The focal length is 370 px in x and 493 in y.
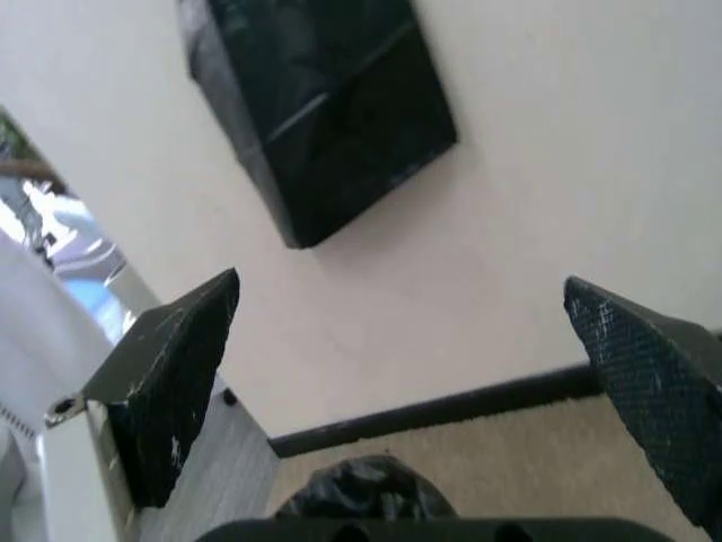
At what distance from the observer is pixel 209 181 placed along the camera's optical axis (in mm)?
599

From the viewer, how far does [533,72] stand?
40.4 cm

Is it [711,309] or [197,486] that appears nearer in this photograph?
[711,309]

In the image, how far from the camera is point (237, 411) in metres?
1.261

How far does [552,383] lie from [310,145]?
0.496 meters

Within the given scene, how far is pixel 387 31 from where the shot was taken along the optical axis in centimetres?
39.6

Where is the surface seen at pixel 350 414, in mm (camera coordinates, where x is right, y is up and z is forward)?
(-16, -240, 817)

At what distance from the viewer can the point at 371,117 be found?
428 mm

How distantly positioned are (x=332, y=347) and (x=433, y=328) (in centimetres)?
20.8

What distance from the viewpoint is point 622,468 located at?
51.8 centimetres

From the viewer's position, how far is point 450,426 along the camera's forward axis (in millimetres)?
726

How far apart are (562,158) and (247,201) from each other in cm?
45.8

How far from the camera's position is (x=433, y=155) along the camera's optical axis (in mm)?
439

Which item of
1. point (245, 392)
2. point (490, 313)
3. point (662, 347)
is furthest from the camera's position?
point (245, 392)

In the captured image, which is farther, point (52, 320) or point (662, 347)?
point (52, 320)

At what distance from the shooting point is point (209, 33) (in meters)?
0.432

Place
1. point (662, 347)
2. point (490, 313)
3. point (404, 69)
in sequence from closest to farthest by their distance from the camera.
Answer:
point (662, 347), point (404, 69), point (490, 313)

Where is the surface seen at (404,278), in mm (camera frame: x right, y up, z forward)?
(77, -8, 594)

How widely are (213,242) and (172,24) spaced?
0.903ft

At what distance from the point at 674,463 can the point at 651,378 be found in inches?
0.56

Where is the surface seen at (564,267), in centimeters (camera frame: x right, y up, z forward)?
(29.2, 0.5, 50.9)

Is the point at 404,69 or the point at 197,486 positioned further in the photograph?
the point at 197,486

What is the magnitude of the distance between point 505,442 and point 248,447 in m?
0.758
